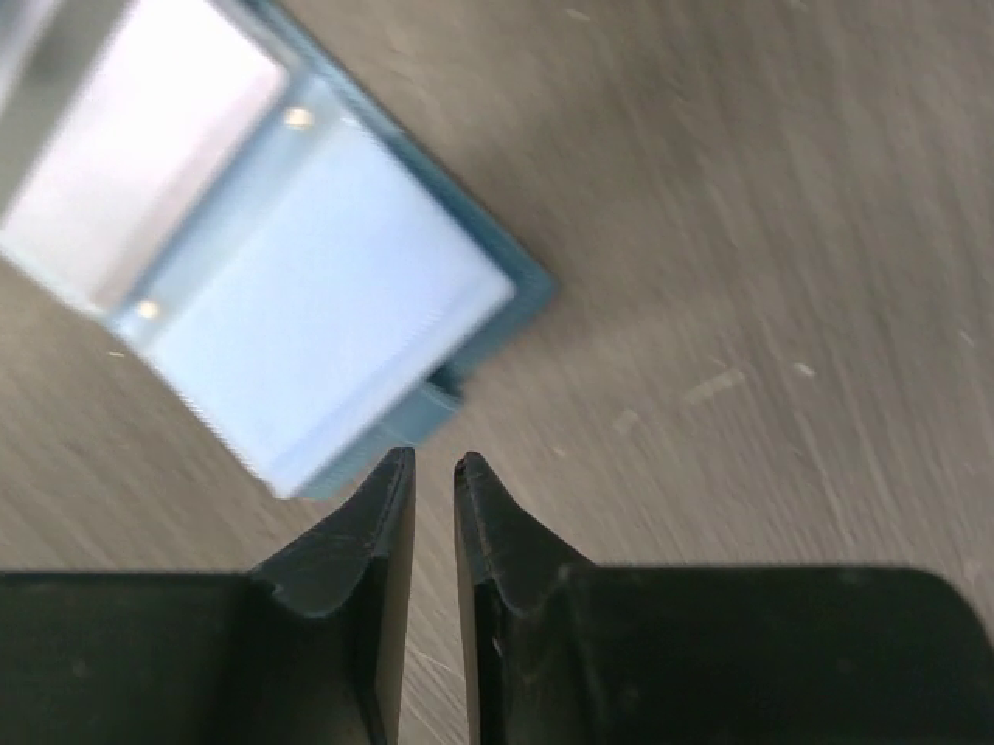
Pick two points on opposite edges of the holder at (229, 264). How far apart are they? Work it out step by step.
Real size: about 9.8 cm
Edge pixels: (98, 320), (325, 51)
Size in the image = sqrt((325 - 98)^2 + (320 - 51)^2) = 352 px
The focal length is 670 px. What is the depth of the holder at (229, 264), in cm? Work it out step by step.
Depth = focal length * real size / size in the image = 670 * 9.8 / 352 = 18.7 cm
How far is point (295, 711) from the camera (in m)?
0.053
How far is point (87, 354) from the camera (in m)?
0.209
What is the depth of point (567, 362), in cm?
19.4
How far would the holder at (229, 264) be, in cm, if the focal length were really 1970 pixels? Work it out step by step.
Depth = focal length * real size / size in the image = 1970 * 9.8 / 352 = 54.8 cm
